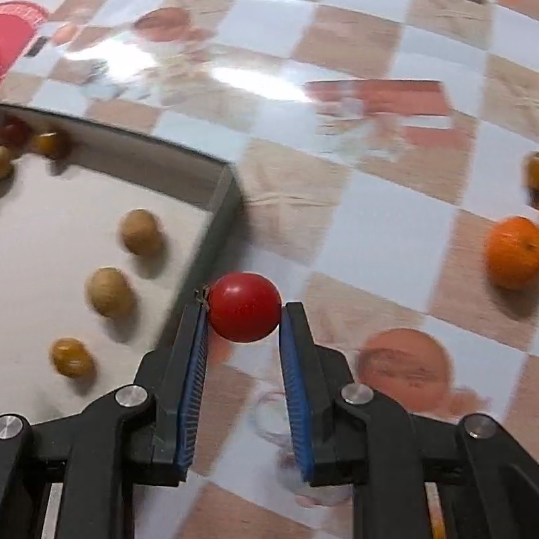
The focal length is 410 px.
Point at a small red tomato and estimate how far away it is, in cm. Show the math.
Location: (245, 302)
Edges: (209, 307), (281, 307)
Span in the image = 281 − 209 = 72 px
Physical span ≈ 2.1 cm
Distance from the camera = focal length × physical span ÷ span in the image = 410 × 2.1 ÷ 72 = 12.0 cm
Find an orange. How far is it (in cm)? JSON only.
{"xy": [513, 241], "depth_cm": 16.8}
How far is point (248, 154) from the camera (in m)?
0.247
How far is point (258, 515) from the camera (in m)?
0.172
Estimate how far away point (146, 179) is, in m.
0.252
